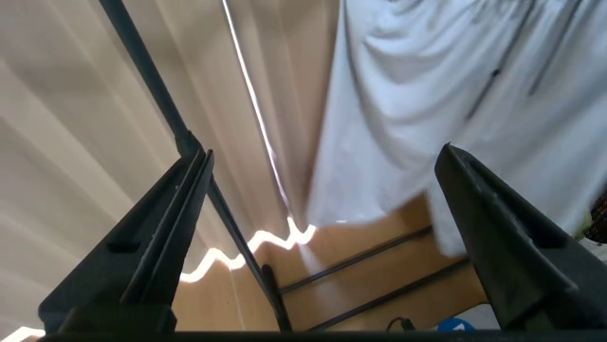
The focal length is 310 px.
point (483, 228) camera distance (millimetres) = 124
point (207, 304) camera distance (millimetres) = 1122
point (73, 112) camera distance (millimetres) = 620
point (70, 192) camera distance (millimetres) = 771
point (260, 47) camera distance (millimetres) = 644
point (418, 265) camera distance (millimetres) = 1103
